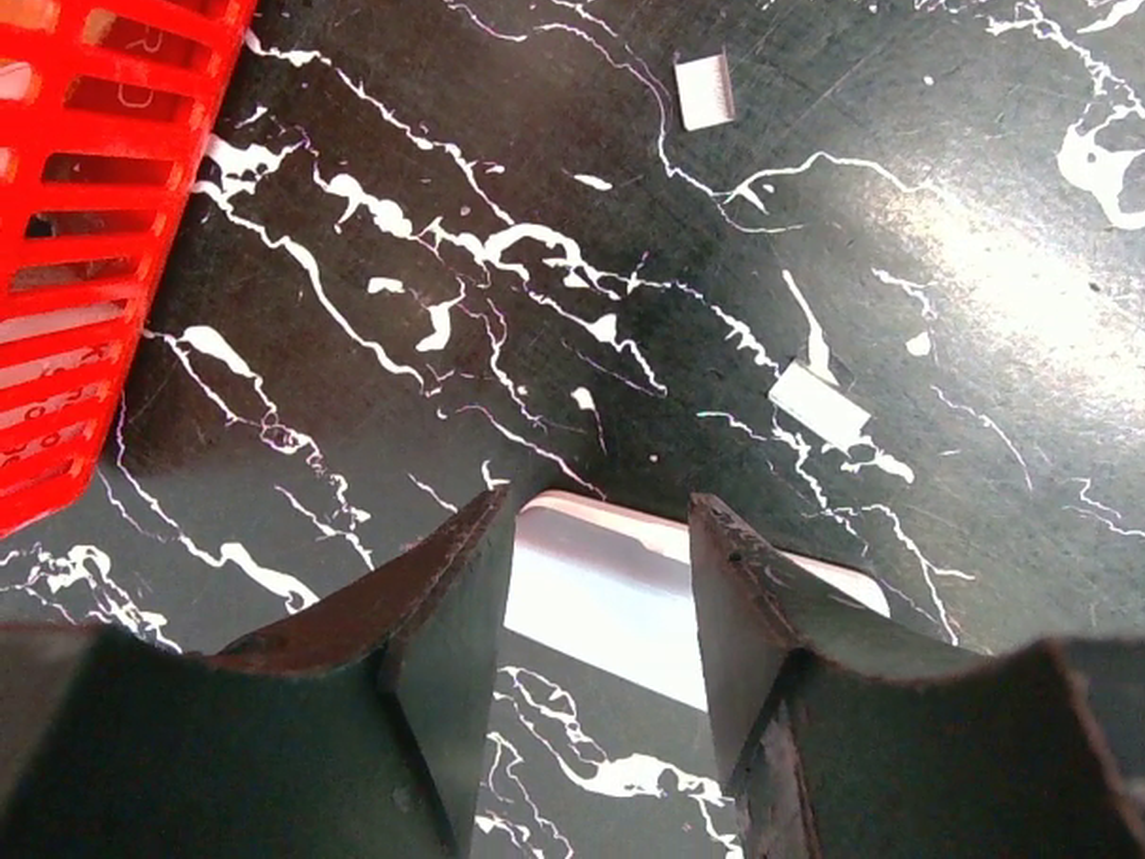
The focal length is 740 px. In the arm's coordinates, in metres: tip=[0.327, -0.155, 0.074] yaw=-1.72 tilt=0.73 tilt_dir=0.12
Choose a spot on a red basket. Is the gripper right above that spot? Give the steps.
Red basket: at (119, 42)
Going straight down, the gripper lands at: (649, 445)
Error right in the image ≈ -0.115 m
Error up in the image ≈ 0.098 m
Image right, in the arm's axes = (cos(yaw), sin(yaw)) = (cos(-1.72), sin(-1.72)) = (-0.149, -0.989)
Image up, in the arm's axes = (-sin(yaw), cos(yaw)) = (0.989, -0.149)
Move = error right × image right + error up × image up = -0.115 × (-0.149, -0.989) + 0.098 × (0.989, -0.149) = (0.114, 0.099) m
Target = tip + move = (0.327, -0.155) + (0.114, 0.099) = (0.441, -0.056) m
Length of the move = √(0.114² + 0.099²) = 0.151 m
Lined up (within 0.02 m)? 0.151 ≥ 0.02, so no
